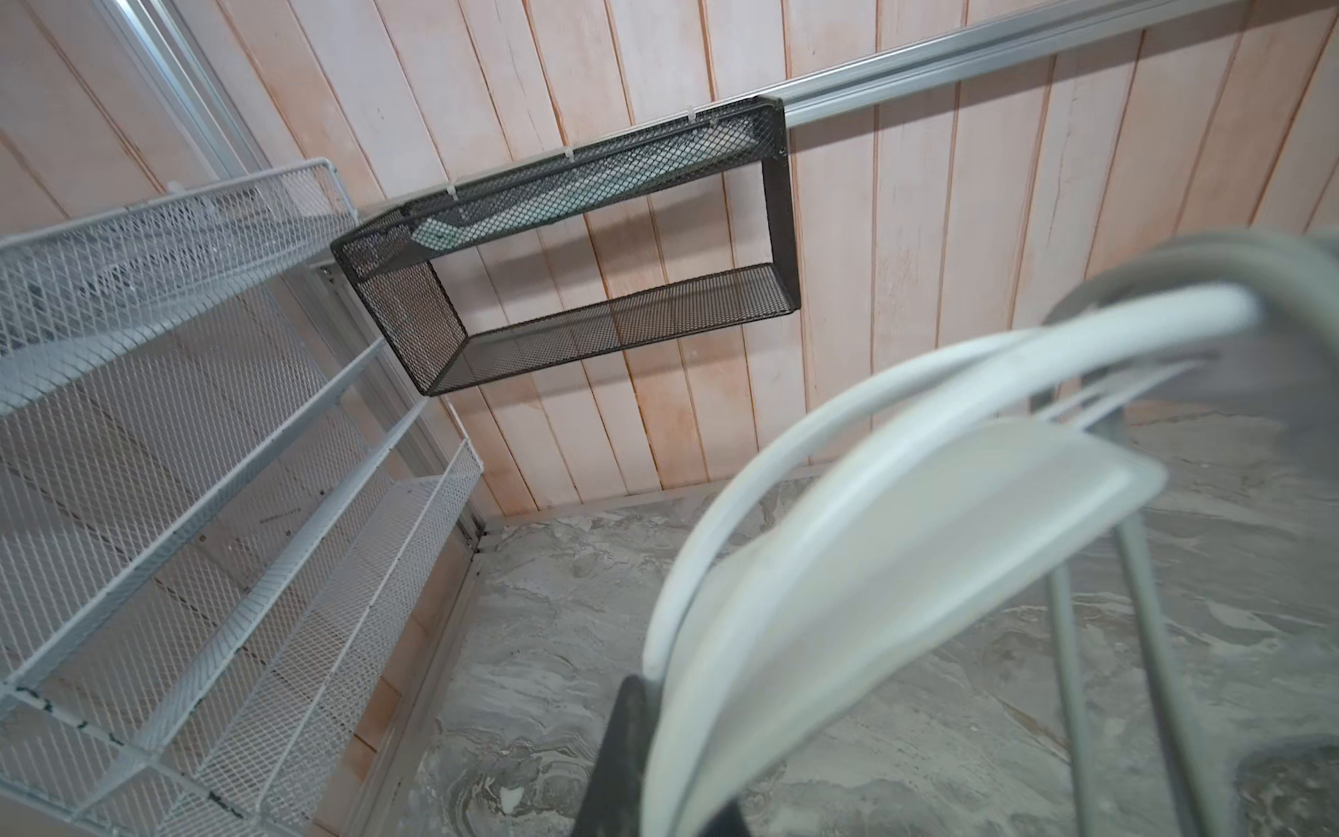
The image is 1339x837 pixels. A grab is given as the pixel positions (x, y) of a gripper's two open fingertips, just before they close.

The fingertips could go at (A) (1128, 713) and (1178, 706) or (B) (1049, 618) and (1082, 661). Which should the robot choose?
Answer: B

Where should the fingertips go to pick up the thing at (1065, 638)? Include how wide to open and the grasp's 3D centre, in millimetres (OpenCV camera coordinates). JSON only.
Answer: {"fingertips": [[1029, 619], [1126, 718]], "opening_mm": 61, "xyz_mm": [252, 131, 282]}

